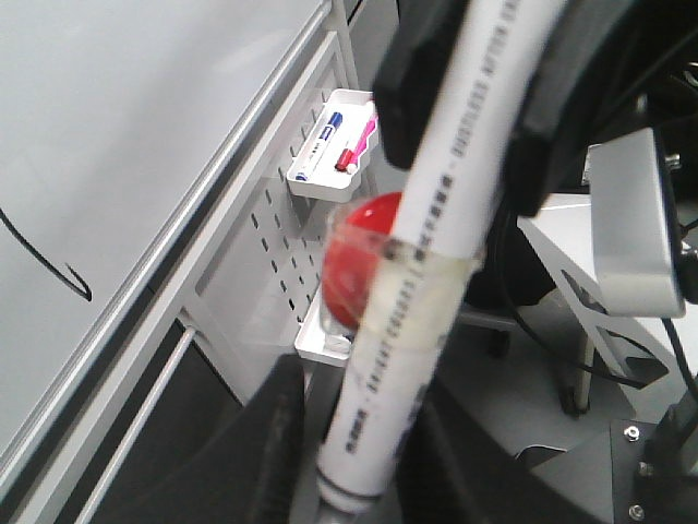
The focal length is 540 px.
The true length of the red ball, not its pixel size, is 2.5 cm.
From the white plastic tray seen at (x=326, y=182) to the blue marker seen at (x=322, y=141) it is 8.1 cm.
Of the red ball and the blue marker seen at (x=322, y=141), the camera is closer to the red ball.
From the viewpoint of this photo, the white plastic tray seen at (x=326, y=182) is 65.1 cm away.
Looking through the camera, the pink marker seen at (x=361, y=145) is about 68.7 cm away.
